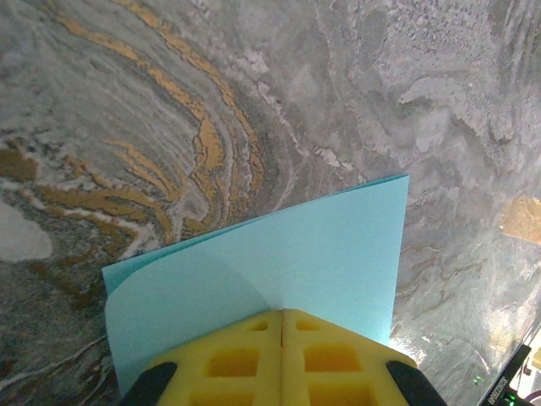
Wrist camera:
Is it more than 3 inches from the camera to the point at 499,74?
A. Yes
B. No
A
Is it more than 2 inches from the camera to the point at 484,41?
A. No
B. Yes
B
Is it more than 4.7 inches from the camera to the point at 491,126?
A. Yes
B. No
A
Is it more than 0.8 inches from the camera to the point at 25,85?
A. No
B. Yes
B
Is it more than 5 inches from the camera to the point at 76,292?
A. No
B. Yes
A
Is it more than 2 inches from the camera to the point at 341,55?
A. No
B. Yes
B
